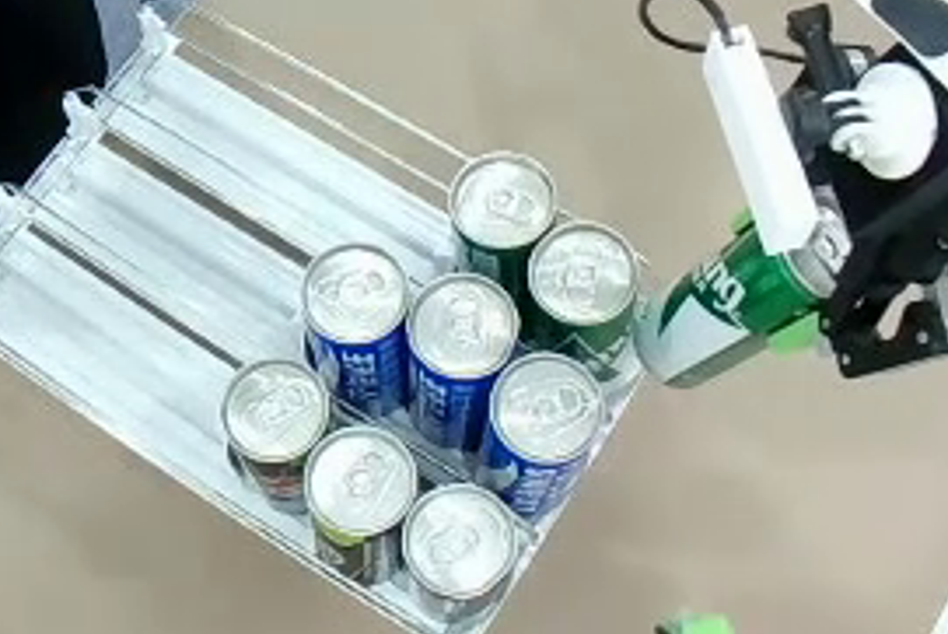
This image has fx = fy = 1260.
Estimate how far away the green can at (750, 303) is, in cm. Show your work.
Actual size ≈ 4.3 cm
Opposite edges: (717, 257), (773, 334)
Size in the image = √((773 - 717)² + (334 - 257)²) = 95 px
Distance from the camera = focal length · actual size / size in the image = 1260 · 4.3 / 95 = 57.0 cm
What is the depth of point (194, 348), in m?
0.722
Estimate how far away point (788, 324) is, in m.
0.528
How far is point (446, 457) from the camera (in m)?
0.668
